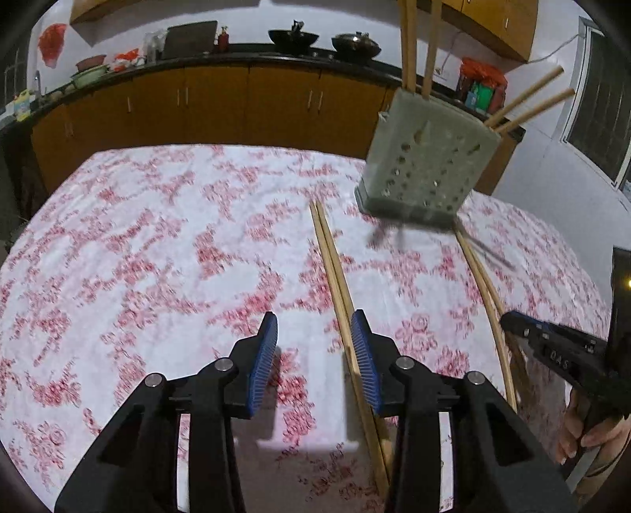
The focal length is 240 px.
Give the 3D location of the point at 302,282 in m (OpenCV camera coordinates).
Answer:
(-0.010, 0.020, 0.188)

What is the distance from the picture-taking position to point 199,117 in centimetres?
112.7

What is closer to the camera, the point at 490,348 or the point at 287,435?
the point at 287,435

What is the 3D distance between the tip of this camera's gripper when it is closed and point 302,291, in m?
0.053

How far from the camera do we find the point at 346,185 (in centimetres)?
30.5

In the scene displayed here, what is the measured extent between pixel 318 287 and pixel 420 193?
6.31 inches

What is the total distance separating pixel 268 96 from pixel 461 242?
1.267m

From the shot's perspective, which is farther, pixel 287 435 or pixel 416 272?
pixel 416 272

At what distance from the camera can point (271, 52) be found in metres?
1.148

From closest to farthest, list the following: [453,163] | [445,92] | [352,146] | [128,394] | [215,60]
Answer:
[128,394] < [453,163] < [215,60] < [352,146] < [445,92]

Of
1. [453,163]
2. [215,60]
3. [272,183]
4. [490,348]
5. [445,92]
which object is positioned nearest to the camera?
[490,348]

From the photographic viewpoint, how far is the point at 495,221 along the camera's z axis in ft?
1.151

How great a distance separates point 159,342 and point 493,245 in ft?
1.342

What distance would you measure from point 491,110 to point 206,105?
211.1 centimetres

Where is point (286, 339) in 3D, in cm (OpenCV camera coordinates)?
(-1.9, 5.5, 15.4)

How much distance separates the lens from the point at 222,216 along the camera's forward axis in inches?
8.81

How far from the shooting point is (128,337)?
0.125m

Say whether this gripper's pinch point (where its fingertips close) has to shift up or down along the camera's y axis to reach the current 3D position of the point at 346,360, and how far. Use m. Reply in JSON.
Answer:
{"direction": "down", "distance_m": 0.034}

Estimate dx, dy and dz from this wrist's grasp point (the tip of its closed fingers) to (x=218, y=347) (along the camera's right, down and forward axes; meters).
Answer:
(-0.062, 0.023, 0.009)

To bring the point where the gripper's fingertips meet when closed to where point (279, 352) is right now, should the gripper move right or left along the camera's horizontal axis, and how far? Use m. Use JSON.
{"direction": "left", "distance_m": 0.023}

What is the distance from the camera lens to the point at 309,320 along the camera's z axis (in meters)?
0.167

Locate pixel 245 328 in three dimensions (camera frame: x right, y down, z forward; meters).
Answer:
(-0.046, 0.048, 0.153)

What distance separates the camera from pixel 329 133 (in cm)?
128.8

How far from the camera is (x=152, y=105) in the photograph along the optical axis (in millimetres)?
1005

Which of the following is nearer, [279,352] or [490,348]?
[279,352]

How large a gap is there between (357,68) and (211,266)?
4.410 feet

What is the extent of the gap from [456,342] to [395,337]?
0.060 metres
